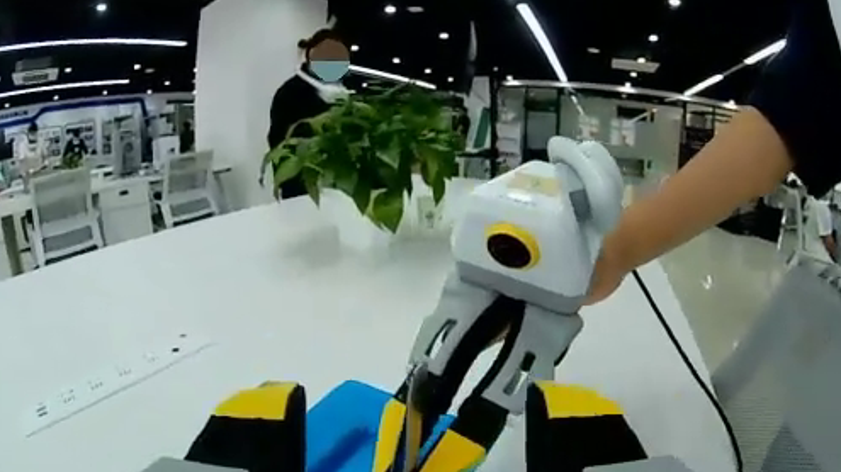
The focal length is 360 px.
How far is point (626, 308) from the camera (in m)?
0.468
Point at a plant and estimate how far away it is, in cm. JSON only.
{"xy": [366, 146], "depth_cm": 60.3}
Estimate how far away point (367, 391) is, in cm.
25.3
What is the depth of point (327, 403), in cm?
23.5
